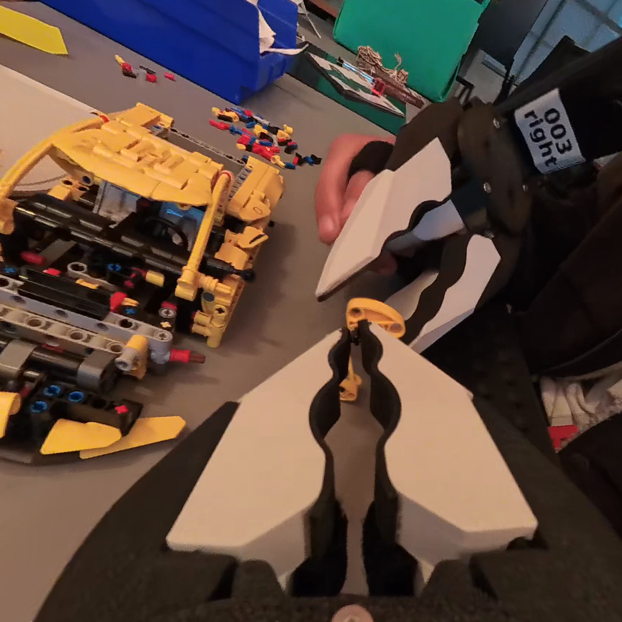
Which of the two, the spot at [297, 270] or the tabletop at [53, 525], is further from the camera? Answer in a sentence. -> Between the spot at [297, 270] and the tabletop at [53, 525], the more distant from the lens is the spot at [297, 270].
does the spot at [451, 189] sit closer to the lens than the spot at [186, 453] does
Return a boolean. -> False
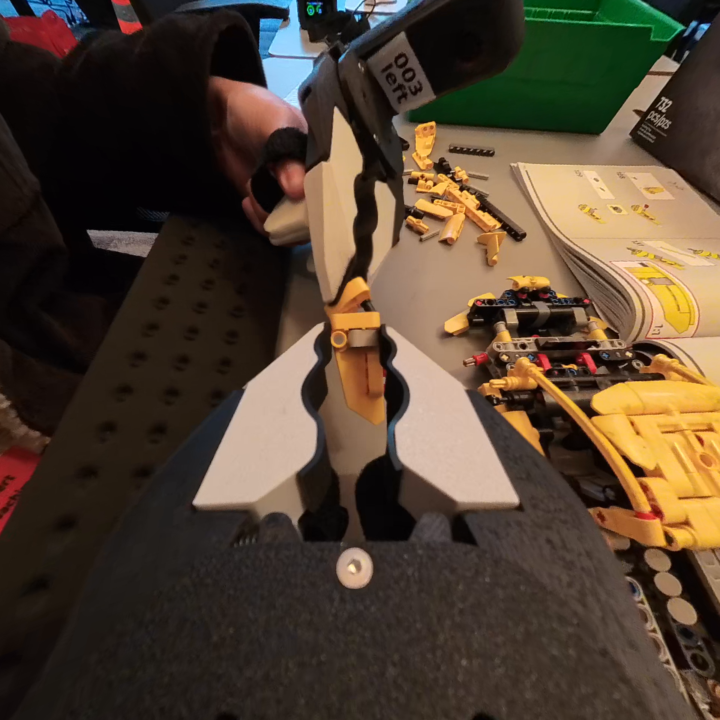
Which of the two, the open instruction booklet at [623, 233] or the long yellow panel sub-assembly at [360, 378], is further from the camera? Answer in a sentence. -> Between the open instruction booklet at [623, 233] and the long yellow panel sub-assembly at [360, 378], the more distant from the lens is the open instruction booklet.
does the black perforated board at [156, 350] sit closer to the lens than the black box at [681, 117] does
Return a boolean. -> True
